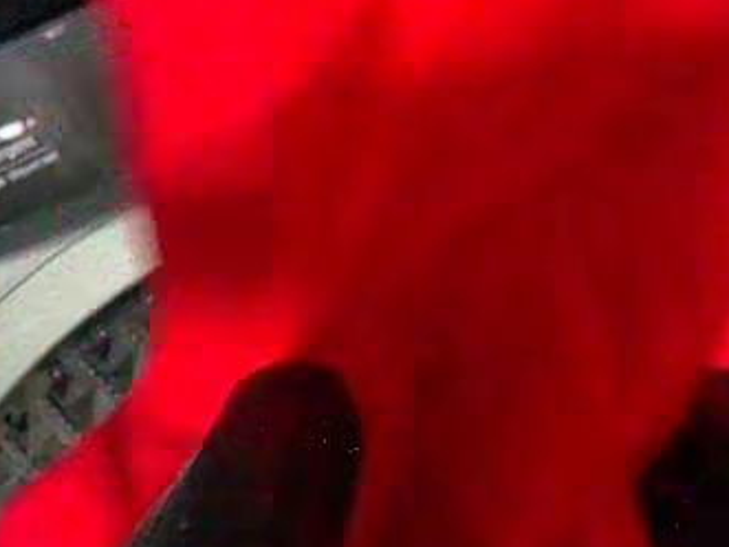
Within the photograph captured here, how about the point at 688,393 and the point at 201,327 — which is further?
the point at 201,327

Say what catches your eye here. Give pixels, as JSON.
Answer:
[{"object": "red garment", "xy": [523, 179]}]

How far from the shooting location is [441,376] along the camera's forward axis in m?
0.094

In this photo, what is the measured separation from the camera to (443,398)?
3.65 inches

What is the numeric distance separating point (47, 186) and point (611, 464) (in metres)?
0.409

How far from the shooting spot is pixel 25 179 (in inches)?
17.35

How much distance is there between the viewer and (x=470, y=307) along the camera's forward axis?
93mm

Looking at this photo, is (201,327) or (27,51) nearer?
(201,327)

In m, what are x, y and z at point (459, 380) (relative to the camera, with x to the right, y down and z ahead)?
(0.010, 0.011, 0.092)

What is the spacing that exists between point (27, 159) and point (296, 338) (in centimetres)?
37.0

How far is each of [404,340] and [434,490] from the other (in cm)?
1.6

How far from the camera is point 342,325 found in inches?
3.99

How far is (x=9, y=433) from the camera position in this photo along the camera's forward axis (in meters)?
0.465

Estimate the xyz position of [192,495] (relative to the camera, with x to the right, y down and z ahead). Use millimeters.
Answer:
(-14, 18, 71)

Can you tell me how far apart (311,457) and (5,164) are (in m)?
0.395

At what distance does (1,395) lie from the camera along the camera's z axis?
46.2 cm

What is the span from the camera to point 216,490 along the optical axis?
0.233 feet
